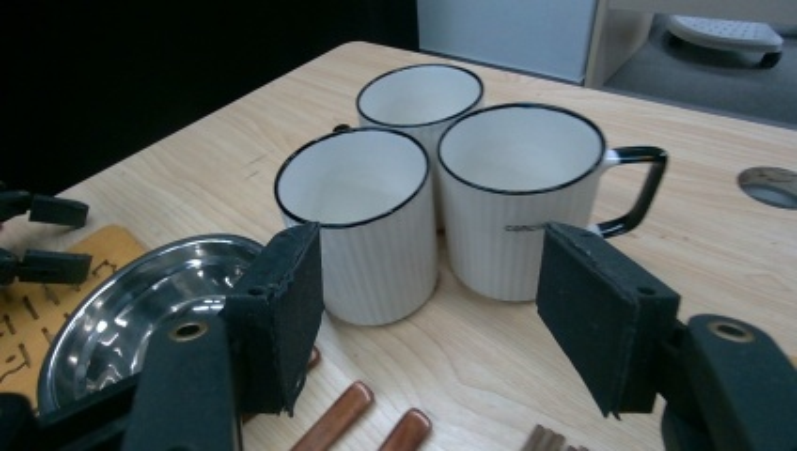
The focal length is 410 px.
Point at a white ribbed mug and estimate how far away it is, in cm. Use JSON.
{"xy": [352, 185], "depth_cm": 27.0}
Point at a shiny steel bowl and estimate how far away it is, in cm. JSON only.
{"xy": [175, 282], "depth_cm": 27.7}
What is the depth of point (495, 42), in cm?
158.8
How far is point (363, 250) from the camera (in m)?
0.205
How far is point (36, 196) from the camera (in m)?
0.357
